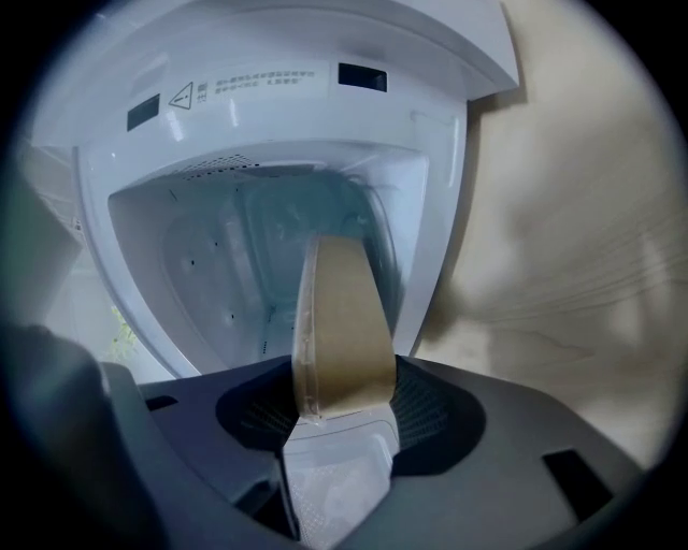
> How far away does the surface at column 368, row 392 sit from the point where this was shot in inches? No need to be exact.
That's 3 inches.
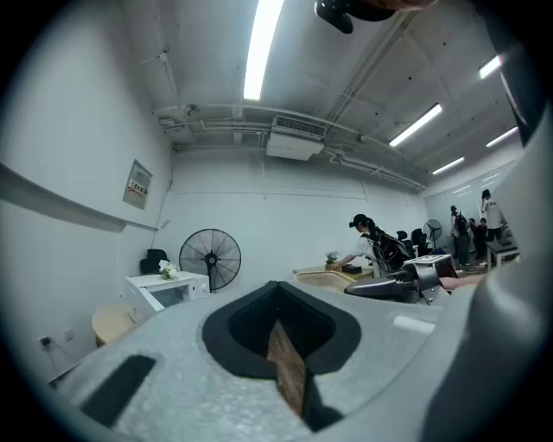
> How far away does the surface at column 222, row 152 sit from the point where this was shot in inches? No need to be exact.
That's 91 inches.
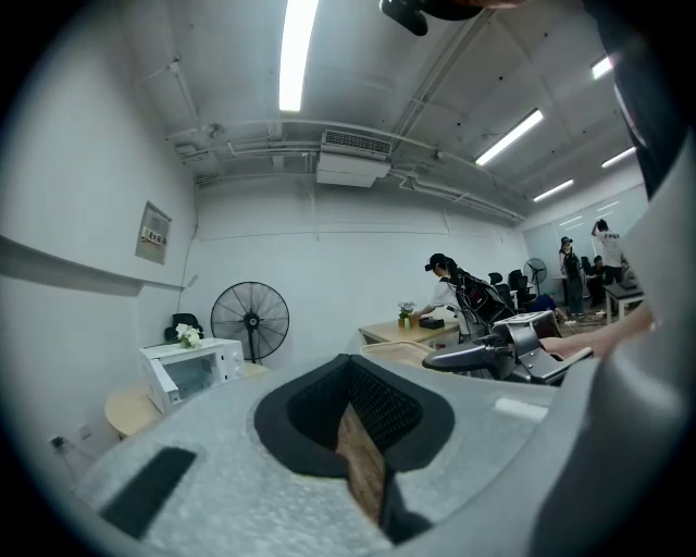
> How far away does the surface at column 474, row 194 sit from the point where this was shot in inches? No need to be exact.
That's 110 inches.
